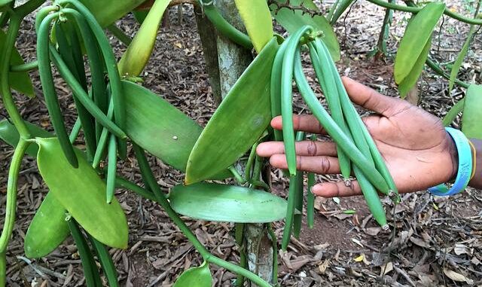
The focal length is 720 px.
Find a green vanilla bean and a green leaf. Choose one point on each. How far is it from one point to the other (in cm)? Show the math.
Green vanilla bean: pixel (362, 129), depth ≈ 63.7 cm
Green leaf: pixel (236, 120), depth ≈ 62.8 cm
Offset in the image plane ≈ 11.2 cm
Depth offset = 63.7 − 62.8 = 0.9 cm
Distance = √(offset in the image plane² + depth offset²) = √(11.2² + 0.9²) = 11.2 cm
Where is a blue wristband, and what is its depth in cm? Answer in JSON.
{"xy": [462, 166], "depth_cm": 81.8}
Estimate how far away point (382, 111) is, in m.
0.785
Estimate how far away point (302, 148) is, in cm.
75.0
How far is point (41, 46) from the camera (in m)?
0.599
